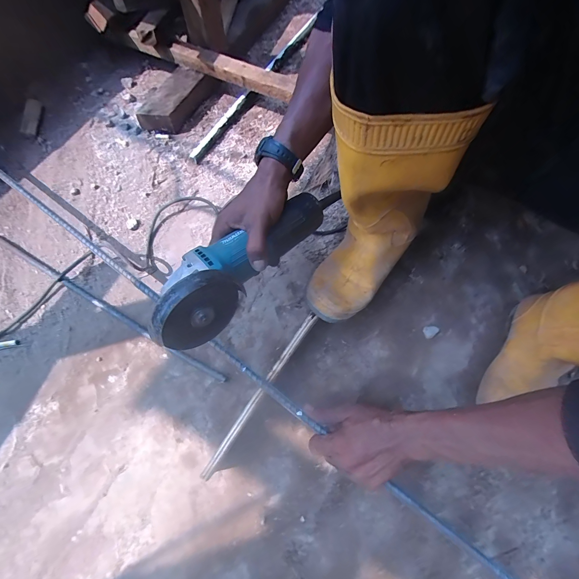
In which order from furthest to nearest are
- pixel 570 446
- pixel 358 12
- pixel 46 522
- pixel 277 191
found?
1. pixel 46 522
2. pixel 277 191
3. pixel 570 446
4. pixel 358 12

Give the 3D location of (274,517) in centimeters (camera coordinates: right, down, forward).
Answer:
(-2.1, 32.0, 41.0)

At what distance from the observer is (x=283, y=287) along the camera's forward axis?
532 millimetres

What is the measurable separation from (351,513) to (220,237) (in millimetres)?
424

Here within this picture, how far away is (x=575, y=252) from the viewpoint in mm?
554

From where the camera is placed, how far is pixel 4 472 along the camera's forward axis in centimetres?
42.9

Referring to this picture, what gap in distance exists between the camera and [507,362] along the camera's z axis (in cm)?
43.2

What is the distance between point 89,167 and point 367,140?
61.7cm

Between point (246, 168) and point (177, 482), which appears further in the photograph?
point (246, 168)

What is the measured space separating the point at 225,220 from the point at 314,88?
0.605ft

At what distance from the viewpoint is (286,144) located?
351mm

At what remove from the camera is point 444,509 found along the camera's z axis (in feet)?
1.358

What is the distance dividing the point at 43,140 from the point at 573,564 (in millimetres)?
1179

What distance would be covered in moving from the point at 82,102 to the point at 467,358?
965mm

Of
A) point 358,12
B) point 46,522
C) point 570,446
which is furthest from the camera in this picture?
point 46,522

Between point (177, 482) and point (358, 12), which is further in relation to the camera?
point (177, 482)

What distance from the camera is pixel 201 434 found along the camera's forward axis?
45.1 cm

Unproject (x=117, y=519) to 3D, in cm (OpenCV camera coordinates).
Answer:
(-24.2, 32.5, 41.2)

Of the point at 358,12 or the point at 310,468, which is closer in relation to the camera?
the point at 358,12

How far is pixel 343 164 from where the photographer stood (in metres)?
0.304

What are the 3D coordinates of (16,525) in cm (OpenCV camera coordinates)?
(-38.2, 33.0, 40.9)

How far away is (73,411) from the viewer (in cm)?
45.9

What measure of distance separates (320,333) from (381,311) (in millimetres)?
118
